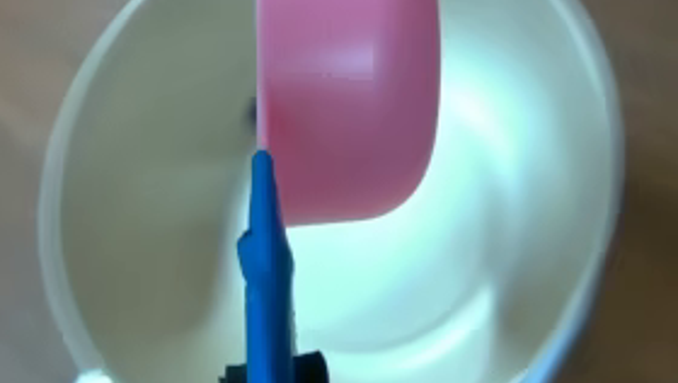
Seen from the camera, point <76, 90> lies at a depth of 252 mm.
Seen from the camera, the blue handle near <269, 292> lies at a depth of 92 mm.
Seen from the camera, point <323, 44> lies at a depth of 136 mm.
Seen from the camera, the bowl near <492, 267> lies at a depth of 253 mm.
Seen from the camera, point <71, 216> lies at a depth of 248 mm.
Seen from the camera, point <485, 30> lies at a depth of 241 mm.
